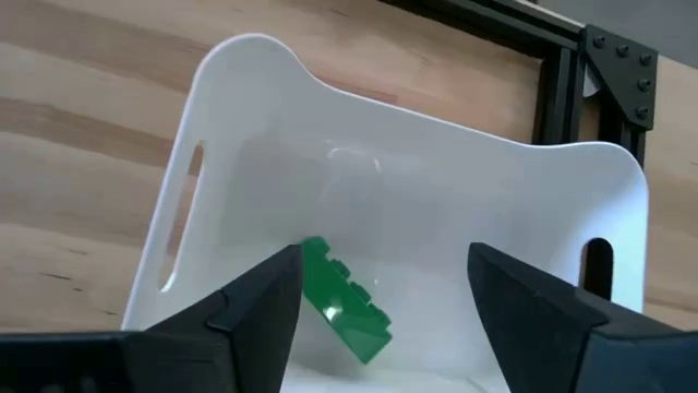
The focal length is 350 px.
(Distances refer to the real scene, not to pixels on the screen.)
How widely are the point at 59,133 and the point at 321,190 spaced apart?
0.466 feet

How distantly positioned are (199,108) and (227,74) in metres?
0.018

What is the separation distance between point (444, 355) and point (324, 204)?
119 mm

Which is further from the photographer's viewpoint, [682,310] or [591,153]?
[682,310]

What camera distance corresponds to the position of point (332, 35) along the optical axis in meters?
0.225

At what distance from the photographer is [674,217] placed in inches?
10.57

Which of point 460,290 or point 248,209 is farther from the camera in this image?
point 460,290

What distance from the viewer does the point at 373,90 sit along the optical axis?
22.6cm

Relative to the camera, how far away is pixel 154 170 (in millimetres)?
194

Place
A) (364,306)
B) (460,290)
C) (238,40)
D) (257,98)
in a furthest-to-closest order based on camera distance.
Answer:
(460,290) > (364,306) > (257,98) > (238,40)

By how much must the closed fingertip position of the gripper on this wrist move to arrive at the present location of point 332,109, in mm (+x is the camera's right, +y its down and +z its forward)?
(-22, -61, 64)

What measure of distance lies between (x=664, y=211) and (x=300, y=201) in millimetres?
274

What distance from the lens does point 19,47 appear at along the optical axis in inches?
7.31

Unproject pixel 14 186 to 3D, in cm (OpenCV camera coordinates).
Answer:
(-17.3, -0.6, 17.7)

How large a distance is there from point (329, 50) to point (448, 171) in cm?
10.7

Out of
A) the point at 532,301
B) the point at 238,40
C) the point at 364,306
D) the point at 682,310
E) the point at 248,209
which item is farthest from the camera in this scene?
the point at 682,310

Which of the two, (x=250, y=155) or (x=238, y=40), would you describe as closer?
(x=238, y=40)

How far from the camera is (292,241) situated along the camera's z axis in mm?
208

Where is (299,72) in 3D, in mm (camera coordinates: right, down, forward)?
(-24, -52, 146)

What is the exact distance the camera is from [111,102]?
0.193 metres

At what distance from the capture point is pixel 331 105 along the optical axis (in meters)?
0.170

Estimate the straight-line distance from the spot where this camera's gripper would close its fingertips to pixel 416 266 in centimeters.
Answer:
12.1

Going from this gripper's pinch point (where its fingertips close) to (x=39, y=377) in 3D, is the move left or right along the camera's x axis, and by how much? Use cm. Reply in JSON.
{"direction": "left", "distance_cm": 4.3}

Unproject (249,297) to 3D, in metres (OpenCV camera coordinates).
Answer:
(-0.022, 0.020, 0.071)

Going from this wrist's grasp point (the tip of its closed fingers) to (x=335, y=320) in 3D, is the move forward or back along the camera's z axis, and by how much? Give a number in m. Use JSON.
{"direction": "forward", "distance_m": 0.070}

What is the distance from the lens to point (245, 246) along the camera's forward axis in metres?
0.201

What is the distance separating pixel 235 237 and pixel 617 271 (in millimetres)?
197
